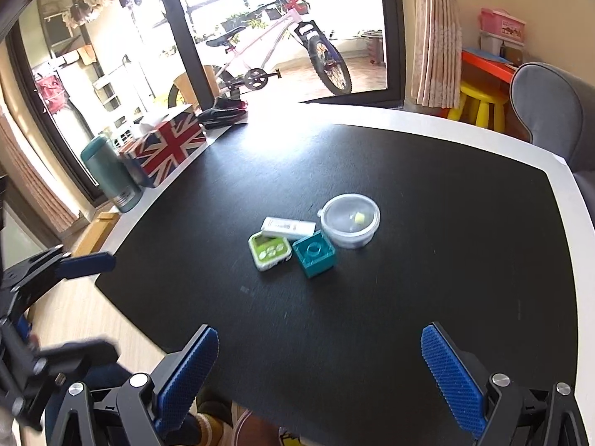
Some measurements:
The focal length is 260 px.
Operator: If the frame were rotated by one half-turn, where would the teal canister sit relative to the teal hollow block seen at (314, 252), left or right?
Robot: Right
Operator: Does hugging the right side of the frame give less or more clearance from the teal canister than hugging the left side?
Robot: More
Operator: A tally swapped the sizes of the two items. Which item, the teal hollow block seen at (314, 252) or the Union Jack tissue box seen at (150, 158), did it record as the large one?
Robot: The teal hollow block
